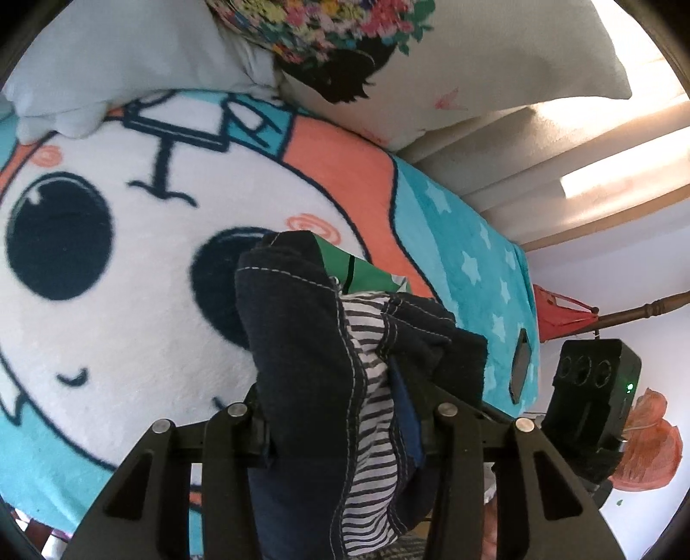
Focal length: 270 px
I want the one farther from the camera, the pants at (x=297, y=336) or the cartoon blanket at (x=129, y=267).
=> The cartoon blanket.
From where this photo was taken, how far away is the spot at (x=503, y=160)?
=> Around 31cm.
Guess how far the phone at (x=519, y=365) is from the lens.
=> Around 43cm.
